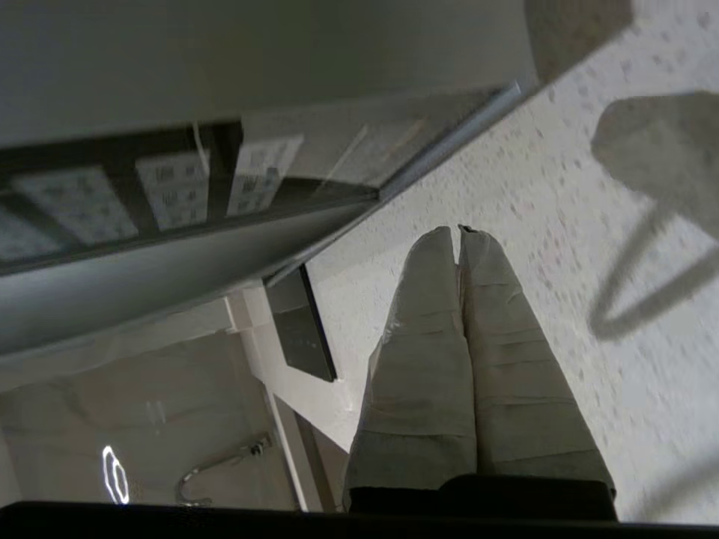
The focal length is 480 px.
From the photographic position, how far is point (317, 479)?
4.222ft

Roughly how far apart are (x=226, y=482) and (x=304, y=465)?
59.8 cm

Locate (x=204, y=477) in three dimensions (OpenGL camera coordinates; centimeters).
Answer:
(-53.3, -72.1, -172.6)

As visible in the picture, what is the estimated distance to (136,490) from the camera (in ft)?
5.503

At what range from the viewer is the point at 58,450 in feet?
5.447

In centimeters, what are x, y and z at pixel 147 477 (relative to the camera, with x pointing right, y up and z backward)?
(-71.0, -70.1, -169.4)

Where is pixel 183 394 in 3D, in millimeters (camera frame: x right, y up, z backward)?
(-620, -446, -1780)

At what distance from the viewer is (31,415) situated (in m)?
1.665

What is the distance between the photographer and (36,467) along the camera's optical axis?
1.634 meters

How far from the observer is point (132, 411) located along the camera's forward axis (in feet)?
5.692

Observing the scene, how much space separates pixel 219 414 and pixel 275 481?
0.313m

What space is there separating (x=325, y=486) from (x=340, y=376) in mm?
959

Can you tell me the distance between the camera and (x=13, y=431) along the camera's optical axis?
164.2 centimetres

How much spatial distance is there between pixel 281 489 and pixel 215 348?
56.1 cm

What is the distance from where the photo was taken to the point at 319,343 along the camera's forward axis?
0.519 metres

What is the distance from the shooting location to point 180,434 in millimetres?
1746
